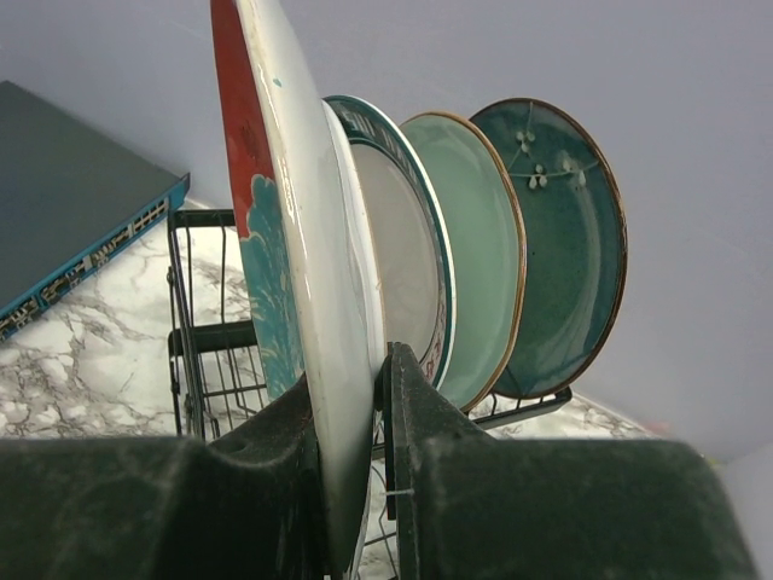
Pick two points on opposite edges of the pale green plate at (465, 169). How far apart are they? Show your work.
Physical span ≈ 15.8 cm
Edges: (453, 115), (492, 385)
Apparent span = √((492 − 453)² + (385 − 115)²) = 273 px
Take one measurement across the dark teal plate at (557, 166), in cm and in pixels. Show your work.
Physical span ≈ 17.6 cm
Edges: (542, 101), (566, 384)
Apparent span = √((566 − 542)² + (384 − 101)²) = 284 px
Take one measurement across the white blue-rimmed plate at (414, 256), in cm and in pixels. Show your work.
Physical span ≈ 14.3 cm
Edges: (370, 104), (441, 381)
Apparent span = √((441 − 370)² + (381 − 104)²) = 286 px
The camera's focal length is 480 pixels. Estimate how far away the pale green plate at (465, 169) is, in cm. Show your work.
Distance = focal length × physical span ÷ apparent span = 480 × 15.8 ÷ 273 = 27.8 cm
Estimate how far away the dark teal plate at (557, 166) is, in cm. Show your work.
Distance = focal length × physical span ÷ apparent span = 480 × 17.6 ÷ 284 = 29.7 cm
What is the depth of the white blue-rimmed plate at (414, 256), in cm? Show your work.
Distance = focal length × physical span ÷ apparent span = 480 × 14.3 ÷ 286 = 24.0 cm
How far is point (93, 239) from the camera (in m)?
0.544
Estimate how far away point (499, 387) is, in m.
0.344
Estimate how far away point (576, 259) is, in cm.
28.4
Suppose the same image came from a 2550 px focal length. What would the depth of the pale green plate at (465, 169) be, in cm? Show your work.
Distance = focal length × physical span ÷ apparent span = 2550 × 15.8 ÷ 273 = 147.6 cm
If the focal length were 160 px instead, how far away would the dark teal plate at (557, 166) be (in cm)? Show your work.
Distance = focal length × physical span ÷ apparent span = 160 × 17.6 ÷ 284 = 9.9 cm
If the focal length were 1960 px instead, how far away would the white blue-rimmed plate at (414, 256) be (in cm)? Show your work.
Distance = focal length × physical span ÷ apparent span = 1960 × 14.3 ÷ 286 = 98.0 cm
